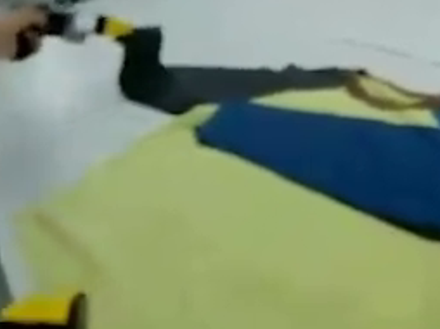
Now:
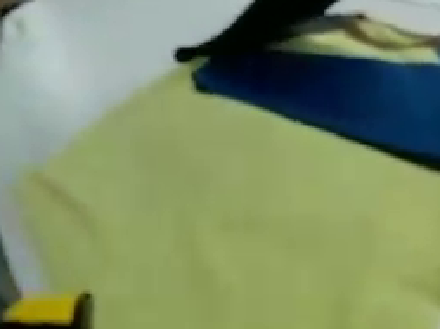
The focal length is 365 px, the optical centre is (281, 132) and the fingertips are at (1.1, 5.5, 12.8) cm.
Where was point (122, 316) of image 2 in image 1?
out of view
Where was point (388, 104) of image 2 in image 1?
[383, 168]
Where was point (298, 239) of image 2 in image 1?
[291, 300]
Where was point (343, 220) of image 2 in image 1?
[335, 284]
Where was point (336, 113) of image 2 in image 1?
[332, 175]
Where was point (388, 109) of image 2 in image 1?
[383, 174]
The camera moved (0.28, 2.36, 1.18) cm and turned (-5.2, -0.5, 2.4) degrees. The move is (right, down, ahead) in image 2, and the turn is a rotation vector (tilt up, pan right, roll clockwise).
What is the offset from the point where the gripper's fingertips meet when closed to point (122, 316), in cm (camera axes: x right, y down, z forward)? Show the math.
Match in image 1: out of view, so can't triangulate
Depth ~ 18.5 cm
Right of the camera ~ -9.6 cm
Down from the camera ~ 11.1 cm
From the fingertips = (right, down, depth) - fingertips = (-9.6, 11.1, 18.5) - (1.1, 5.5, 12.8) = (-10.7, 5.6, 5.7) cm
If I closed now, would that point be between the fingertips? no
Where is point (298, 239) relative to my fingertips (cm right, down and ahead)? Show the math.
Match in image 1: (291, 300)
Lens distortion: too large to triangulate
Depth ~ 21.4 cm
Right of the camera ~ 1.0 cm
Down from the camera ~ 6.5 cm
From the fingertips = (right, down, depth) - fingertips = (1.0, 6.5, 21.4) - (1.1, 5.5, 12.8) = (-0.1, 1.0, 8.6) cm
If I closed now, would that point be between the fingertips? no
